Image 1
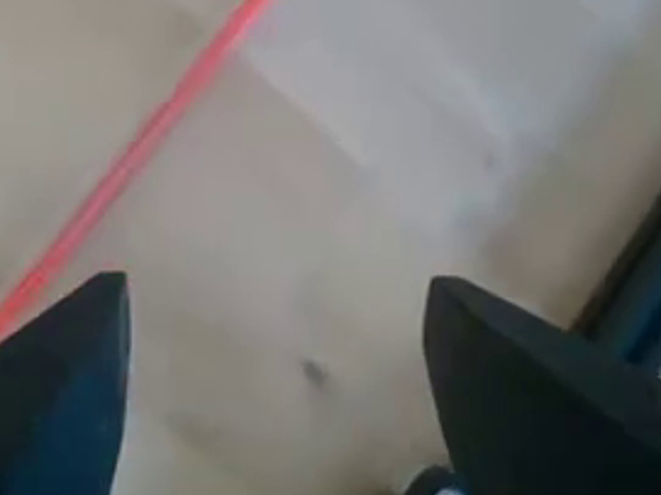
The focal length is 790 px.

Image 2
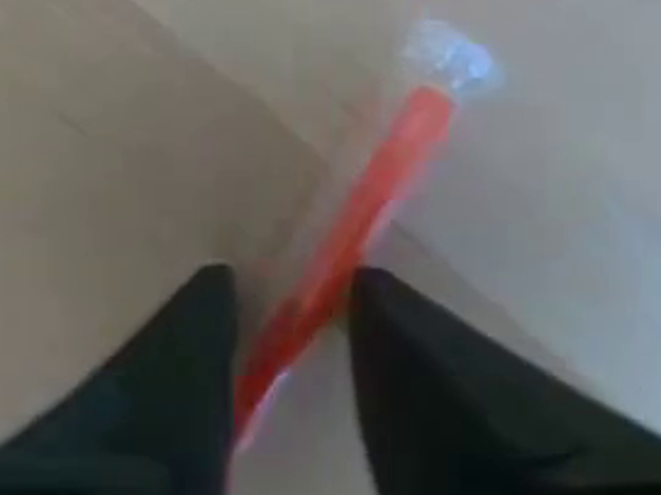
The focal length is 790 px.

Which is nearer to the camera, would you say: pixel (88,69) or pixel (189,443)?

pixel (189,443)

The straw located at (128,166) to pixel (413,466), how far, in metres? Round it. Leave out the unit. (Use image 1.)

0.13

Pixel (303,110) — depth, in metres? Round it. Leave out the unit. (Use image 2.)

0.11

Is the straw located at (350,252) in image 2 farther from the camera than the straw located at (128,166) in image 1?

No.

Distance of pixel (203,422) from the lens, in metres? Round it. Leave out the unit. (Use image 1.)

0.24

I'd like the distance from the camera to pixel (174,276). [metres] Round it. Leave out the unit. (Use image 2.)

0.11

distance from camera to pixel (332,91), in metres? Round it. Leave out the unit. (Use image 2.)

0.11

